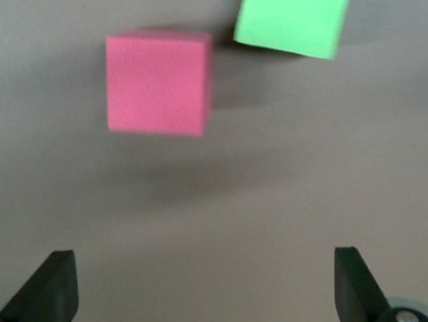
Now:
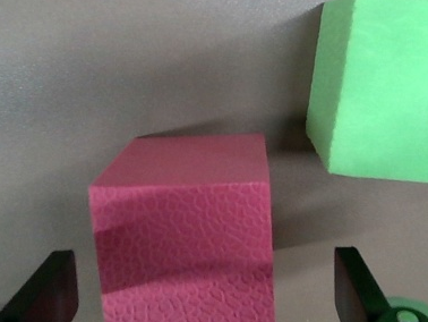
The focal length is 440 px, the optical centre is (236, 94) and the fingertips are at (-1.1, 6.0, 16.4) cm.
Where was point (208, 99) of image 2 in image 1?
[182, 7]
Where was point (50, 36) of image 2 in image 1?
out of view
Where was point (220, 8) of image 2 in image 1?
out of view
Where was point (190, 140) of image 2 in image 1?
[169, 30]
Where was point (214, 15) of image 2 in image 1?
out of view
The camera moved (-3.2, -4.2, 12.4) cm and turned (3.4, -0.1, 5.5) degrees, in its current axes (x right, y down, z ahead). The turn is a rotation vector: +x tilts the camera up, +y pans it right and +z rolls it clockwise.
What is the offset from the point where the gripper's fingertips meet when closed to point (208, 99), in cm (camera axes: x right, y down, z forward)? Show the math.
Same point in image 1: (182, 7)
Lens distortion: small
Corrected for the turn = (182, 7) rotated by (-3.4, 0.1, -5.5) degrees = (177, 39)
Parallax in y = 39 - 99 = -60 px
Pixels from centre = 39 - 94 = -55 px
Depth = (focal length * move down - pixels from centre * move ahead) / parallax = (440 * (-4.2) - (-55) * 12.4) / (-60) = (-1848 - (-682)) / (-60) = -1166 / (-60) = 19.4 cm
Right of the camera = (x - centre x) * depth / focal length = (208 - 236) * 19.4 / 440 = -1.2 cm
Down from the camera = (y - centre y) * depth / focal length = (99 - 94) * 19.4 / 440 = 0.2 cm
Offset = (right, down, depth) - fingertips = (-1.2, 0.2, 19.4) - (-1.1, 6.0, 16.4) = (-0.1, -5.8, 3.0) cm
Is that point where the fingertips would close? no
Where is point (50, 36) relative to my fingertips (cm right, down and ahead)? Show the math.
Same point in image 1: out of view, so can't triangulate
Estimated depth: about 19.4 cm
Right of the camera = (x - centre x) * depth / focal length = (50 - 236) * 19.4 / 440 = -8.2 cm
Down from the camera = (y - centre y) * depth / focal length = (36 - 94) * 19.4 / 440 = -2.6 cm
Offset = (right, down, depth) - fingertips = (-8.2, -2.6, 19.4) - (-1.1, 6.0, 16.4) = (-7.1, -8.6, 3.0) cm
Is that point where the fingertips would close? no
